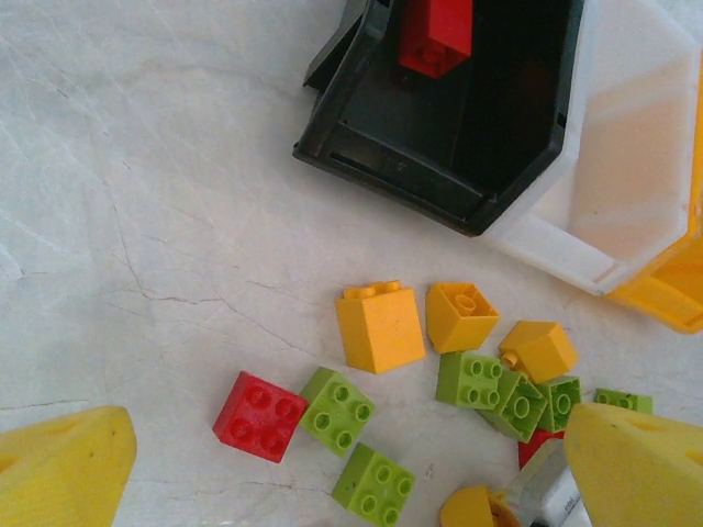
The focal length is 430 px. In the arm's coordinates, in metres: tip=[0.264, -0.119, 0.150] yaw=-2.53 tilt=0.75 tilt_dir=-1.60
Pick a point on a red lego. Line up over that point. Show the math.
Red lego: pixel (257, 422)
Going straight down, the gripper lands at: (212, 369)
Offset right in the image ~ 0.016 m
Offset up in the image ~ -0.024 m
Image right, in the arm's axes = (cos(yaw), sin(yaw)) = (cos(-2.53), sin(-2.53)) = (-0.819, -0.574)
Image up, in the arm's axes = (-sin(yaw), cos(yaw)) = (0.574, -0.819)
Move = offset right * image right + offset up * image up = 0.016 * (-0.819, -0.574) + (-0.024) * (0.574, -0.819) = (-0.027, 0.010) m
Goal = tip + move = (0.264, -0.119) + (-0.027, 0.010) = (0.237, -0.109) m
Length of the move = sqrt((-0.027)**2 + 0.010**2) = 0.029 m
Lined up before moving (within 0.02 m)? 0.029 >= 0.02, so no
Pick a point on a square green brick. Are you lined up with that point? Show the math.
Square green brick: pixel (375, 488)
Going straight down, the gripper lands at: (212, 369)
Offset right in the image ~ 0.080 m
Offset up in the image ~ -0.063 m
Image right, in the arm's axes = (cos(yaw), sin(yaw)) = (cos(-2.53), sin(-2.53)) = (-0.819, -0.574)
Image up, in the arm's axes = (-sin(yaw), cos(yaw)) = (0.574, -0.819)
Move = offset right * image right + offset up * image up = 0.080 * (-0.819, -0.574) + (-0.063) * (0.574, -0.819) = (-0.102, 0.006) m
Goal = tip + move = (0.264, -0.119) + (-0.102, 0.006) = (0.162, -0.113) m
Length of the move = sqrt((-0.102)**2 + 0.006**2) = 0.102 m
Lined up (within 0.02 m)? 0.102 >= 0.02, so no
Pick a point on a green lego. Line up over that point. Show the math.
Green lego: pixel (467, 379)
Going straight down, the gripper lands at: (212, 369)
Offset right in the image ~ 0.143 m
Offset up in the image ~ -0.012 m
Image right, in the arm's axes = (cos(yaw), sin(yaw)) = (cos(-2.53), sin(-2.53)) = (-0.819, -0.574)
Image up, in the arm's axes = (-sin(yaw), cos(yaw)) = (0.574, -0.819)
Move = offset right * image right + offset up * image up = 0.143 * (-0.819, -0.574) + (-0.012) * (0.574, -0.819) = (-0.124, -0.072) m
Goal = tip + move = (0.264, -0.119) + (-0.124, -0.072) = (0.140, -0.191) m
Length of the move = sqrt((-0.124)**2 + (-0.072)**2) = 0.143 m
Lined up before moving (within 0.02 m)? 0.143 >= 0.02, so no
